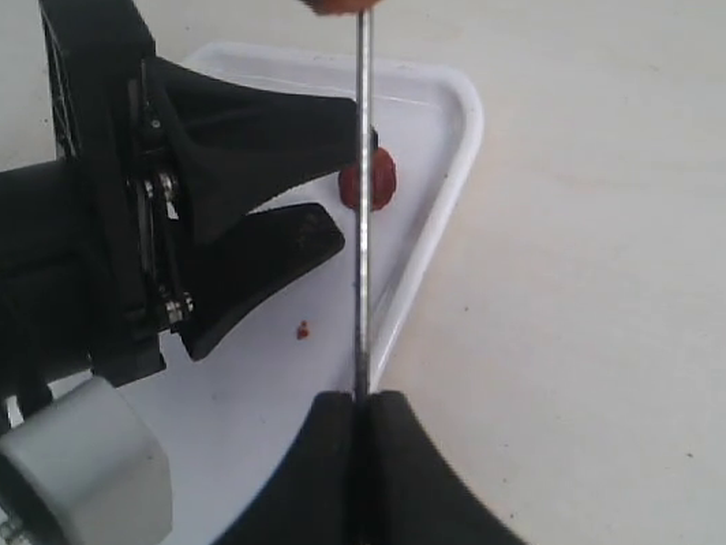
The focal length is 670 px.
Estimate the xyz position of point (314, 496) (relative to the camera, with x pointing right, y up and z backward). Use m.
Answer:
(-0.006, -0.027, -0.083)

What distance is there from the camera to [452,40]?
0.263 m

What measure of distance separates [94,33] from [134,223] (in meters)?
0.047

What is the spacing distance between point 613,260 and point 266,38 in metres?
0.204

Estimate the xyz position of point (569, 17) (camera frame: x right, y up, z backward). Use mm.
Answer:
(73, 90, -237)

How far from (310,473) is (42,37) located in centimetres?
45.8

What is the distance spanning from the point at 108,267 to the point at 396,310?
0.095 metres

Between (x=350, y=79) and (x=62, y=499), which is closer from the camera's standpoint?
(x=62, y=499)

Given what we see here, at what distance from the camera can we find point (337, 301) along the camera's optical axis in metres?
0.251

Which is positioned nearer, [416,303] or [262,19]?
[416,303]

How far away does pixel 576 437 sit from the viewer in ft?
0.637

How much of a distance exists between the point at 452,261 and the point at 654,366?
72 mm

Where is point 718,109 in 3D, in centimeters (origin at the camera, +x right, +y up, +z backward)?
(10.5, 4.8, -20.1)

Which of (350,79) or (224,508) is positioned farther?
(350,79)

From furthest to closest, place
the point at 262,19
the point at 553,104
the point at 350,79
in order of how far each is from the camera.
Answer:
the point at 262,19 > the point at 350,79 > the point at 553,104

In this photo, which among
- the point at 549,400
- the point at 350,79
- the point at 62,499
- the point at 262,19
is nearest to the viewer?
the point at 62,499

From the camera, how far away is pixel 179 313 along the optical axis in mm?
194

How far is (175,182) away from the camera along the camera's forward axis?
16.9cm

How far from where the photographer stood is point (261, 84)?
31.5 centimetres

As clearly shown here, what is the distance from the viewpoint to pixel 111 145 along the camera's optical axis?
0.158 m

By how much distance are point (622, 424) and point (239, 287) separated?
0.117m

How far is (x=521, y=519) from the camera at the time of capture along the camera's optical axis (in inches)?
7.69

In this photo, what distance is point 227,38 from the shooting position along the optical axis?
341mm
